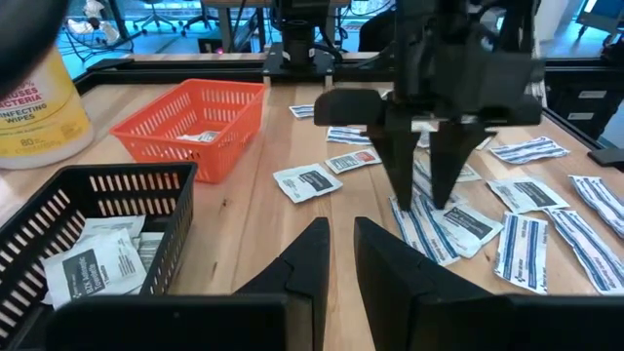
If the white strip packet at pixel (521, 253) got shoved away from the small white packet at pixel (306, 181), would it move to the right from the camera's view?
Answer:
yes
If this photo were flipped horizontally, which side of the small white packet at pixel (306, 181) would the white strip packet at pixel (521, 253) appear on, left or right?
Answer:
left
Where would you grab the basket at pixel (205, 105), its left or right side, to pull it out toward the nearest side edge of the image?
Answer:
left
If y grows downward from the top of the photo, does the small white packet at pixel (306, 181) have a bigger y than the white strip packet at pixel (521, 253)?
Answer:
no
